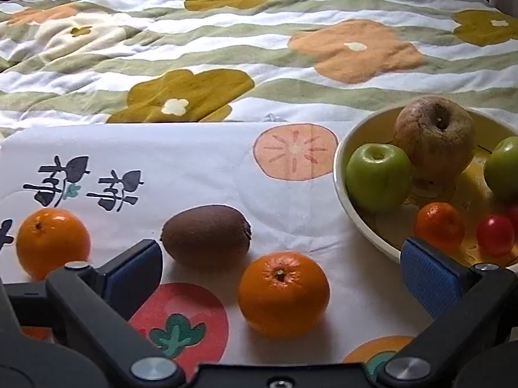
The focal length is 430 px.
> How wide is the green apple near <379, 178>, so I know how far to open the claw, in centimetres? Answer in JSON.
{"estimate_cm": 5.1}
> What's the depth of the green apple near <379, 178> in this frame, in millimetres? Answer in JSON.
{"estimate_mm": 315}
